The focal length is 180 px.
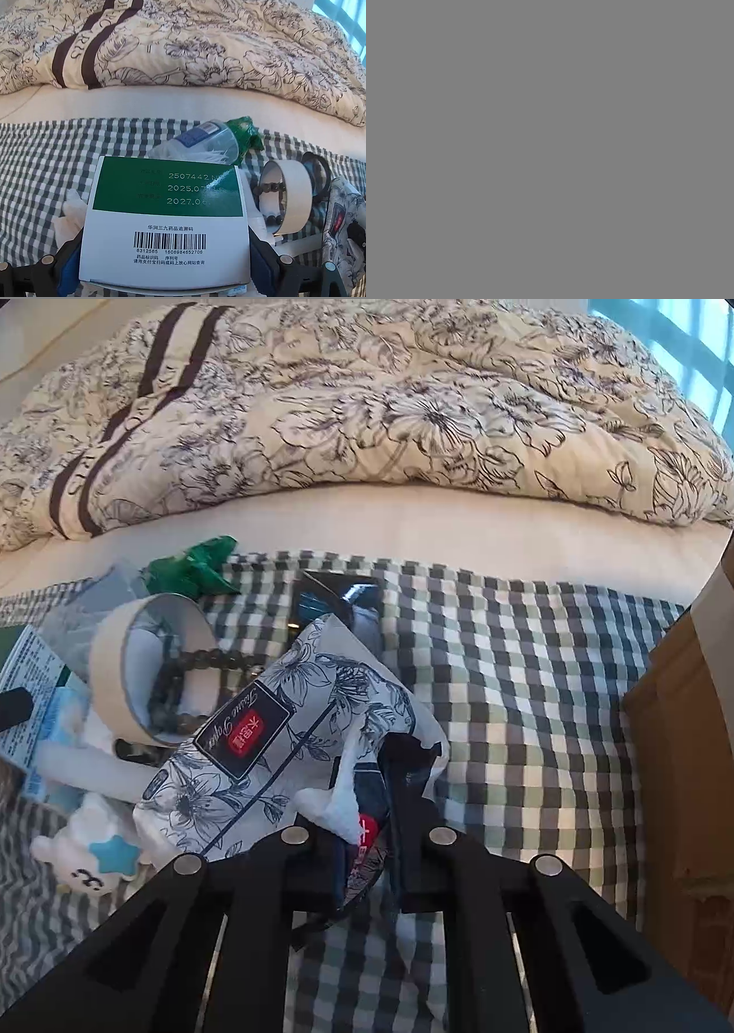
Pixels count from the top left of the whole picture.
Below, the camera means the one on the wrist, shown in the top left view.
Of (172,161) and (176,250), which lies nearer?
(176,250)

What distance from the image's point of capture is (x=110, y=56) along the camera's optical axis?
0.986ft

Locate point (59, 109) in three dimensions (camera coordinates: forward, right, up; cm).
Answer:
(29.1, -24.2, 8.8)

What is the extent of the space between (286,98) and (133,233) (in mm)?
392

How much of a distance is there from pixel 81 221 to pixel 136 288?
0.348 ft

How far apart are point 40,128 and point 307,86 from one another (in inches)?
20.69

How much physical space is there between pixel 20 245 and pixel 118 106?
0.271m

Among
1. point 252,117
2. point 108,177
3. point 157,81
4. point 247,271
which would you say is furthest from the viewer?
point 157,81

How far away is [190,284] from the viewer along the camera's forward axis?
0.218 feet

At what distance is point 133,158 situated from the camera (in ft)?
0.348

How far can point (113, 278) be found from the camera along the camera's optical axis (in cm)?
6.3

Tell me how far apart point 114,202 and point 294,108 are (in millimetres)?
389

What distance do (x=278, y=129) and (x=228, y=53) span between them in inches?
6.47

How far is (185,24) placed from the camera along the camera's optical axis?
0.422m

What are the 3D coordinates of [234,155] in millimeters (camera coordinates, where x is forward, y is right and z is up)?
(197, 58, -7)

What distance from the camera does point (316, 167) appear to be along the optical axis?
7.63 inches

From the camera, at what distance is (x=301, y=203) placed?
128mm

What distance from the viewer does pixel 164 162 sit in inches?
4.19

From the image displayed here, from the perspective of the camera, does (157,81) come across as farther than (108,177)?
Yes

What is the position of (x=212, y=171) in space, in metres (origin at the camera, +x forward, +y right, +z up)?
(0.107, 0.018, -0.014)

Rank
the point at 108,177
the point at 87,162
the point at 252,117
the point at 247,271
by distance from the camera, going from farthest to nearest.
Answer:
the point at 252,117 → the point at 87,162 → the point at 108,177 → the point at 247,271

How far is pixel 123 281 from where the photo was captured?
0.205 ft

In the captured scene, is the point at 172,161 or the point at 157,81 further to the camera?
the point at 157,81
